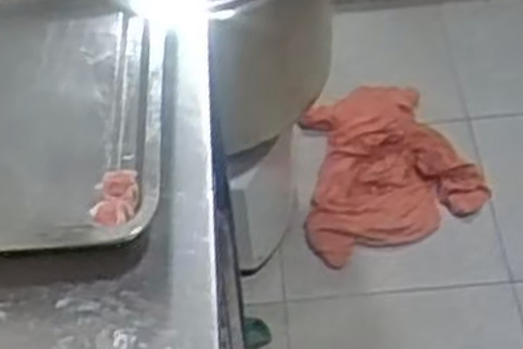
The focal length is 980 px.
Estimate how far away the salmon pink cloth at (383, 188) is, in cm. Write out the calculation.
Endpoints: (306, 240), (481, 171)
Physical span ≈ 35.6 cm
Span in pixels = sqrt((481 - 306)^2 + (240 - 171)^2) = 188 px
Distance from the camera = focal length * physical span / span in pixels = 980 * 35.6 / 188 = 185.6 cm
